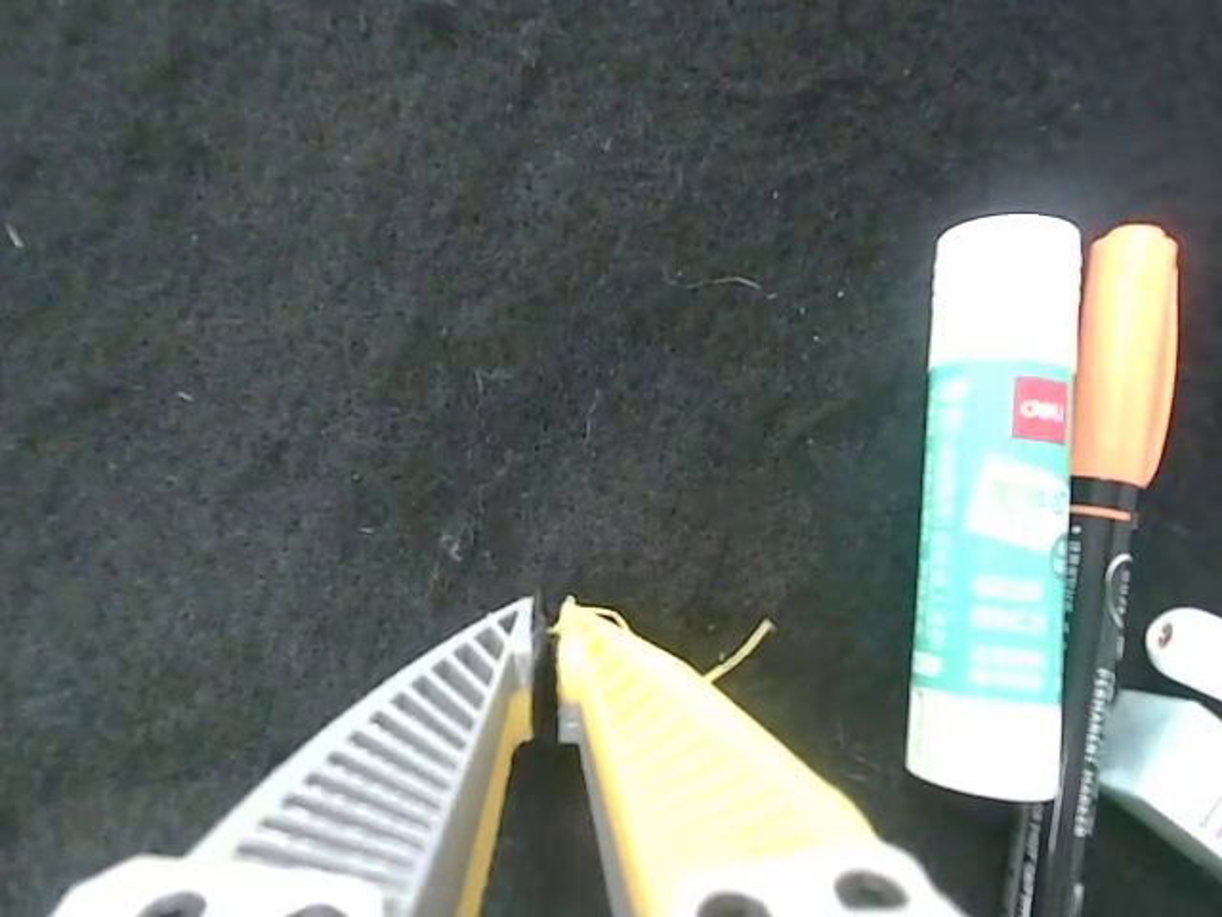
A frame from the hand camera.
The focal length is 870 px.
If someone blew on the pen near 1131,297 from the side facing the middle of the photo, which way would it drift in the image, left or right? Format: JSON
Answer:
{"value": "right"}
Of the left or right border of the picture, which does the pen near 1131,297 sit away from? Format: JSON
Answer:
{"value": "left"}
